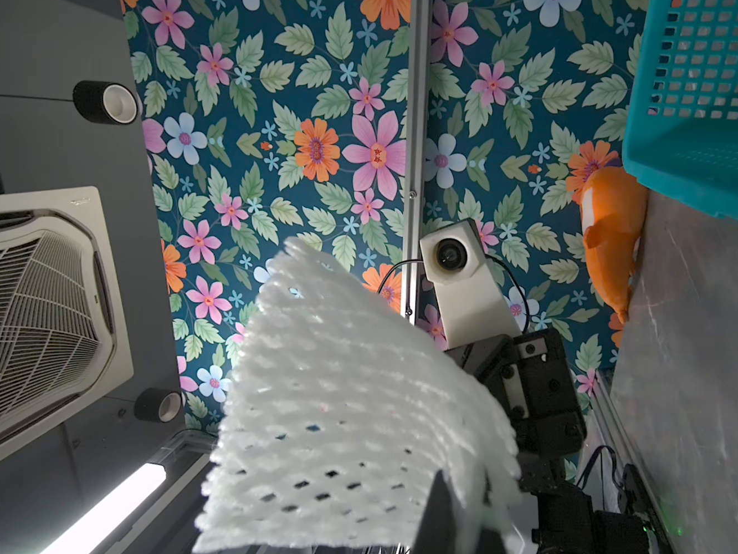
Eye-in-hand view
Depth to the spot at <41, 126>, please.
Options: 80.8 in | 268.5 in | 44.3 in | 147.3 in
80.8 in
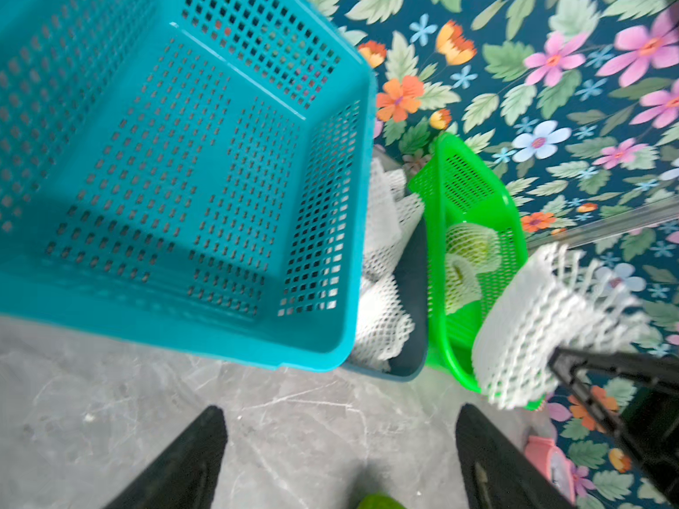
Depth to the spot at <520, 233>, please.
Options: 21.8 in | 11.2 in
21.8 in
